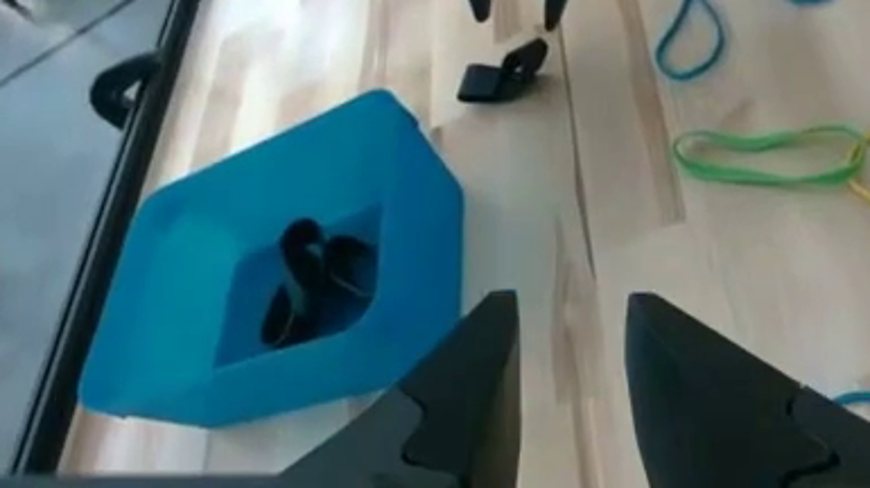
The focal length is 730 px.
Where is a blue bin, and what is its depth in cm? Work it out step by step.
Pixel: (157, 344)
Edge pixels: (82, 376), (461, 200)
Size in the image = sqrt((461 - 82)^2 + (376 - 200)^2) = 418 px
True size ≈ 20.2 cm
Depth = focal length * true size / size in the image = 730 * 20.2 / 418 = 35.3 cm
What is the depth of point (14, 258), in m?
2.572
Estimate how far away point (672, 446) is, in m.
0.085
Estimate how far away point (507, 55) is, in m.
0.383
